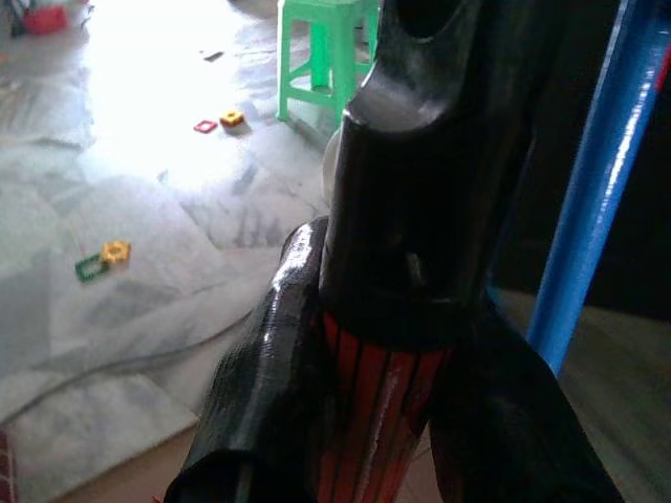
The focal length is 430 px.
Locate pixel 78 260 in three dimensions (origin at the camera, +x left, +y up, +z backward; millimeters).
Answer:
(659, -24, -1069)

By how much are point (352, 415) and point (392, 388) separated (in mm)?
10

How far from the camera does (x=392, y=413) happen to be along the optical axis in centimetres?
6.8

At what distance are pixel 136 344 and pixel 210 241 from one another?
321 mm

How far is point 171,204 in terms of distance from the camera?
1218 mm

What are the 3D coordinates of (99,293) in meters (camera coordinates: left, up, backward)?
(0.565, -0.101, -0.997)

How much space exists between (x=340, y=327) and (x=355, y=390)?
0.037 ft

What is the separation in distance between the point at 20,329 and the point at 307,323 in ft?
3.68

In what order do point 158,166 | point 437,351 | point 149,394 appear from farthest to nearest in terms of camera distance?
point 158,166, point 149,394, point 437,351

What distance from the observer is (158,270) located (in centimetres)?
104.9

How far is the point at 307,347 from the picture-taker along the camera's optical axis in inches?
2.41

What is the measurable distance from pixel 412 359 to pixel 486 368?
0.01 metres

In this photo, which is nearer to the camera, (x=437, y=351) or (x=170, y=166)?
(x=437, y=351)

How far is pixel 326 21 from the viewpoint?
1.29m

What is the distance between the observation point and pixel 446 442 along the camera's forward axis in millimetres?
62

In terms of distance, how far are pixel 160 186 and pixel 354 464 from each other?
4.382ft

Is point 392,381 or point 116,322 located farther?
point 116,322

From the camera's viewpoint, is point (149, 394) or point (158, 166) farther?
point (158, 166)

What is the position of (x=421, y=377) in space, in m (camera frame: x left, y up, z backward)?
(-0.012, -0.019, -0.064)

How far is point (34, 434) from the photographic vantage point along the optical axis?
788 mm

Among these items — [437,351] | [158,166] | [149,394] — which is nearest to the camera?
[437,351]

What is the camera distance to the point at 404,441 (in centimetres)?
7.4

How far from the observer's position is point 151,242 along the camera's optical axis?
1114 mm
